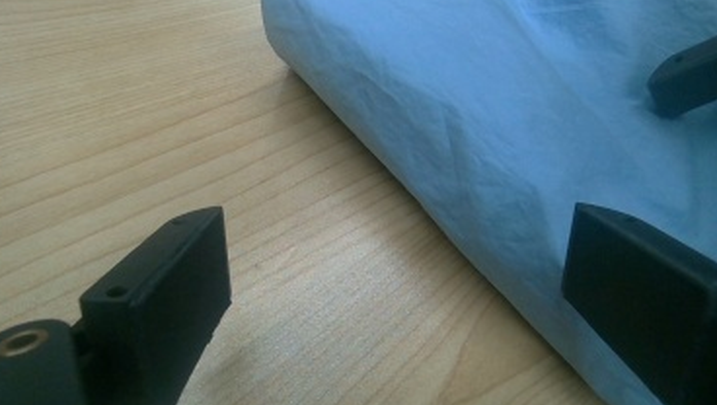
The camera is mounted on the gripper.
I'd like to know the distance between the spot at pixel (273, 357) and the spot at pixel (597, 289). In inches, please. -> Straight line: 3.4 inches.
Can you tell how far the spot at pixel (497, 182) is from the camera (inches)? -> Around 5.1 inches.
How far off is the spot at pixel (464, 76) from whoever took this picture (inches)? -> It's about 5.7 inches away.
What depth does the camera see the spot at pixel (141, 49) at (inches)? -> 6.9 inches from the camera.
